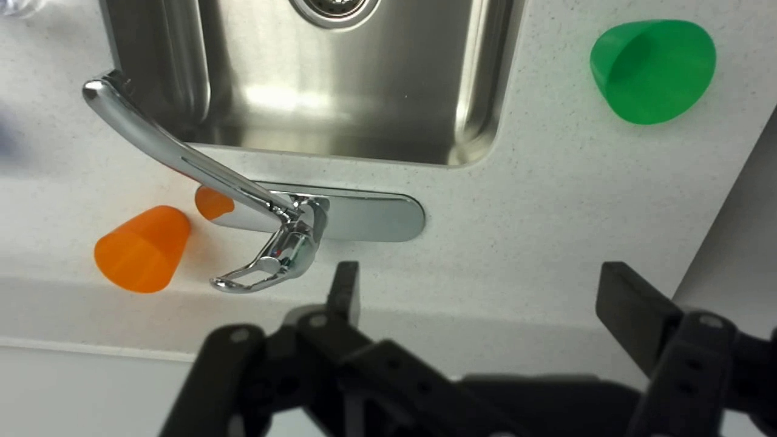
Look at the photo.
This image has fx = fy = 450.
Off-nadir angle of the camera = 31 deg
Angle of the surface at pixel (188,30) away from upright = 45 deg
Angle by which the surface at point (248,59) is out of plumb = 86 deg
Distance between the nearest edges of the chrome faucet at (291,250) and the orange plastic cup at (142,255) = 108 mm
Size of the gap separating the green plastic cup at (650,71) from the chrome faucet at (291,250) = 277 mm
